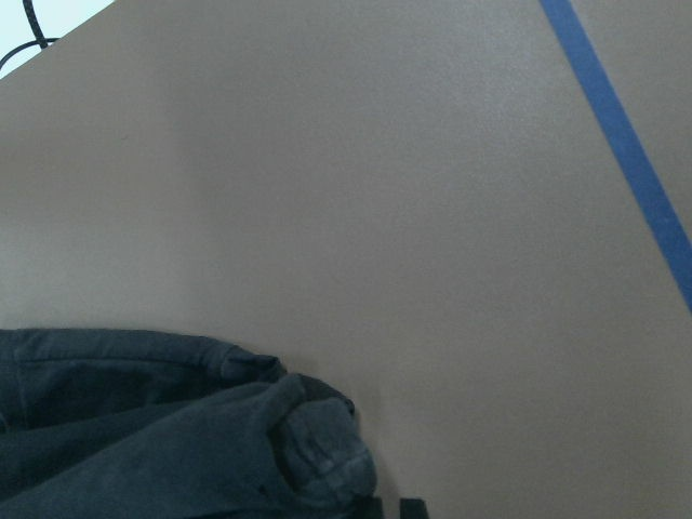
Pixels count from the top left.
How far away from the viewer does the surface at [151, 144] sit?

about 26.5cm

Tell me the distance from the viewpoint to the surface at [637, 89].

about 19.3cm

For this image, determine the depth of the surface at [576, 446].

about 18.8cm

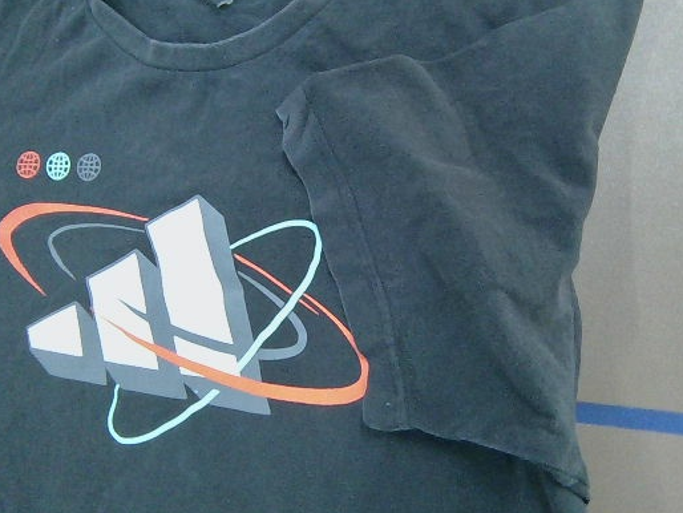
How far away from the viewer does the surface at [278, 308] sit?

about 33.5cm

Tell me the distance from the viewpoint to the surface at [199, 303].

about 35.0cm

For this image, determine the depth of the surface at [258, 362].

about 33.4cm

